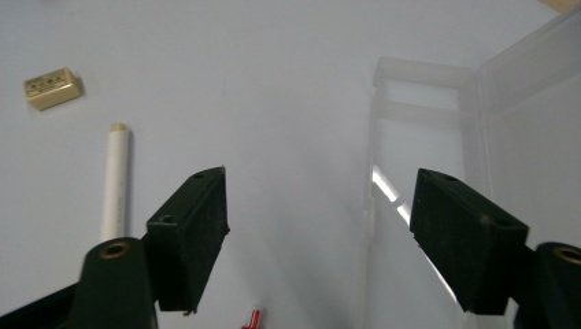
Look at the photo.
measured depth of the white stick @ (117,183) = 0.19 metres
the eraser @ (50,89) camera distance = 0.22 metres
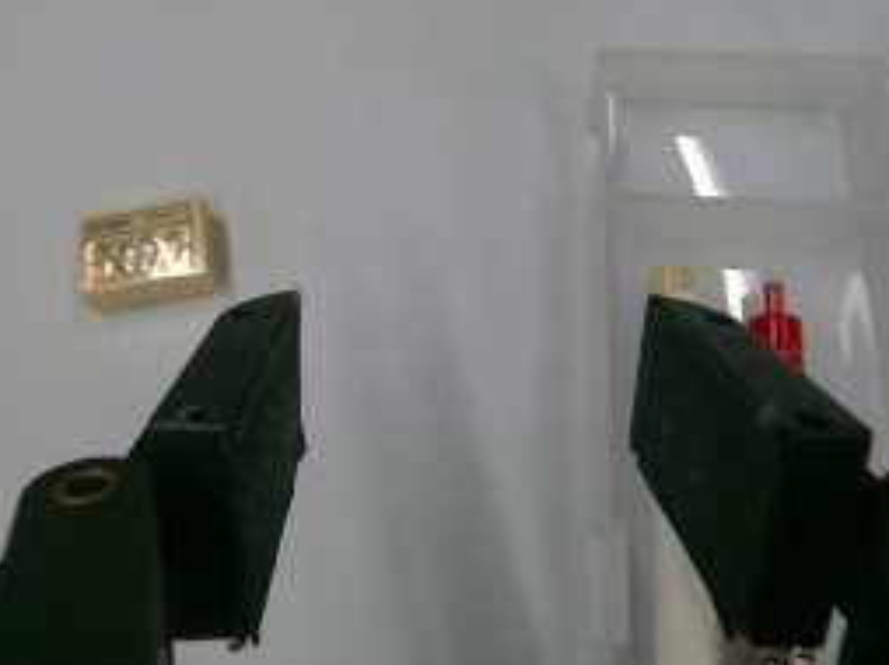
measured depth of the small tan eraser @ (148,250) = 0.19 metres
